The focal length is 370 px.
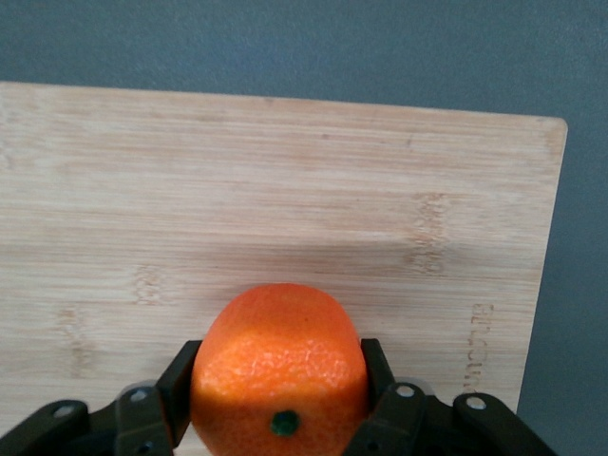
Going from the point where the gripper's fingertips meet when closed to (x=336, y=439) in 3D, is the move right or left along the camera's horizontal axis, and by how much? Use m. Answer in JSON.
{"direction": "right", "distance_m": 0.020}

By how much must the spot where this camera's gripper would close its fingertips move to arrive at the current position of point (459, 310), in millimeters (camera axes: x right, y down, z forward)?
(81, -26, 6)

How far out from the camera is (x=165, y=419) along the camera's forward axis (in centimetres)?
10.4

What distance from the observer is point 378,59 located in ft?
0.528

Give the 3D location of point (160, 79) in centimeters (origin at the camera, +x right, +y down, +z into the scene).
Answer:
(-6.4, -6.6, 15.8)

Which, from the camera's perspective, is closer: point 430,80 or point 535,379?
point 430,80

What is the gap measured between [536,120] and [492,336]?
10.0 centimetres

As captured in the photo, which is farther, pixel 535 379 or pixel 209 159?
pixel 535 379

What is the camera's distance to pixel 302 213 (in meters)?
0.159

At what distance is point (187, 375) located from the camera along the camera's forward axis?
0.132 m

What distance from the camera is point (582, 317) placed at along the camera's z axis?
188 millimetres

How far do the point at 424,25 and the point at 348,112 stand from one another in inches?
2.09

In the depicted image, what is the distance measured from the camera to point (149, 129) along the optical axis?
0.495 ft

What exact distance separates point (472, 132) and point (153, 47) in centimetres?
14.1

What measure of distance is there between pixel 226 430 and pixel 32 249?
0.383 ft

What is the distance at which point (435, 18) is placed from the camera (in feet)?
0.521

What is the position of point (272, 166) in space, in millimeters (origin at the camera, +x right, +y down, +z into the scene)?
(-15, -27, 155)

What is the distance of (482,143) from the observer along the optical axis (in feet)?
0.514

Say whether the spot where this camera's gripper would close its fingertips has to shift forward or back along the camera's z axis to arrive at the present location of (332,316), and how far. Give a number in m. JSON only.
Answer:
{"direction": "back", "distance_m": 0.031}

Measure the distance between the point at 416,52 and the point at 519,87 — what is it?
50mm

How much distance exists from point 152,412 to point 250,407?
1.11 inches

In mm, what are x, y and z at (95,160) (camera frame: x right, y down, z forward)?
(-88, -30, 152)

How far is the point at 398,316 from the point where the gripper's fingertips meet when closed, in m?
0.058

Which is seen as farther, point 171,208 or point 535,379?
point 535,379

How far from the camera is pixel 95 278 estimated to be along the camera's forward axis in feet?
0.530
